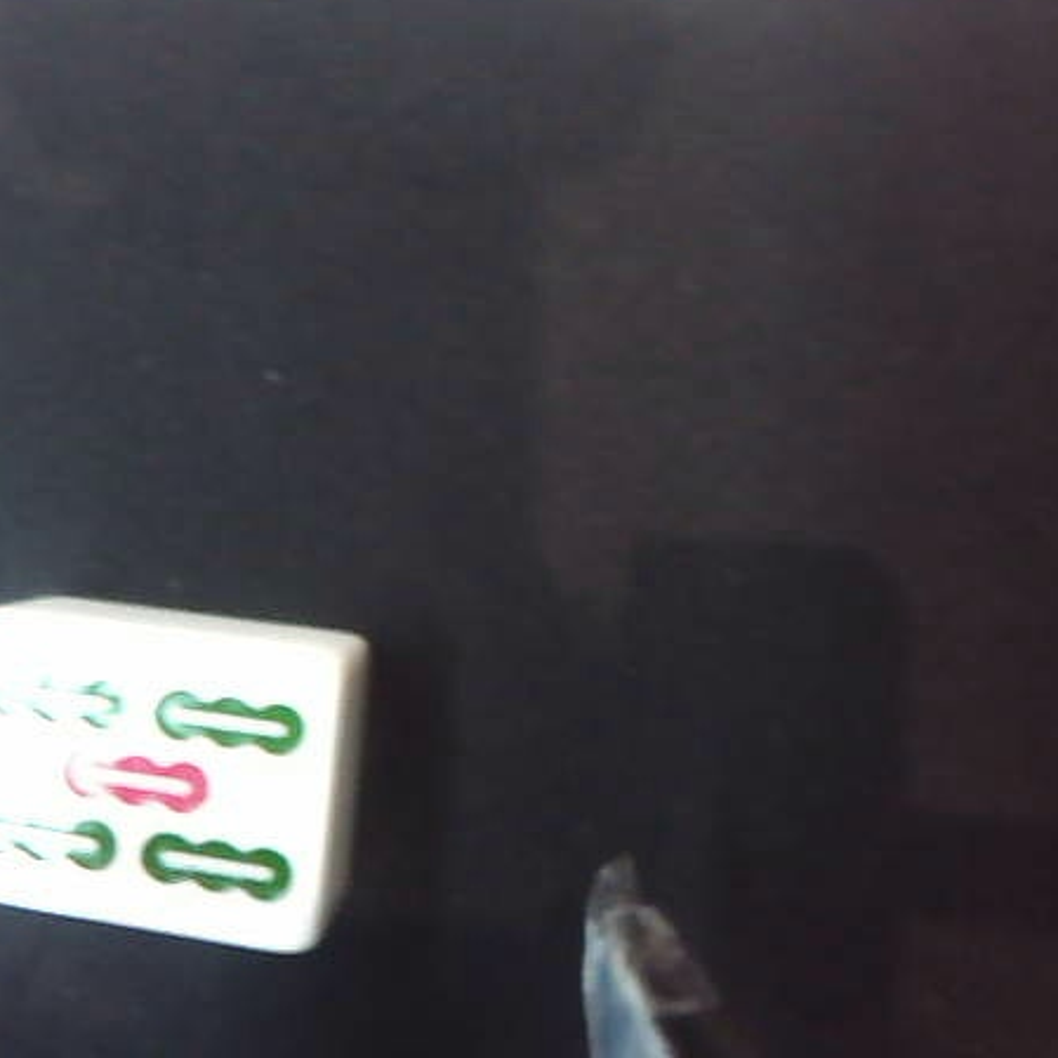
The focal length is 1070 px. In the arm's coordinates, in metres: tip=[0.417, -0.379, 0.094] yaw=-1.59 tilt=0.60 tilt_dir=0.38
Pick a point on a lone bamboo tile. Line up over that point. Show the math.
Lone bamboo tile: pixel (161, 774)
Going straight down, the gripper lands at: (360, 833)
Gap right in the image ≈ -0.021 m
Gap up in the image ≈ 0.007 m
Image right, in the arm's axes = (cos(yaw), sin(yaw)) = (cos(-1.59), sin(-1.59)) = (-0.019, -1.000)
Image up, in the arm's axes = (-sin(yaw), cos(yaw)) = (1.000, -0.019)
Move = gap right · image right + gap up · image up = -0.021 · (-0.019, -1.000) + 0.007 · (1.000, -0.019) = (0.007, 0.021) m
Goal = tip + move = (0.417, -0.379) + (0.007, 0.021) = (0.424, -0.358) m
Length of the move = √(0.007² + 0.021²) = 0.022 m
Lined up before moving (within 0.02 m)? 0.022 ≥ 0.02, so no
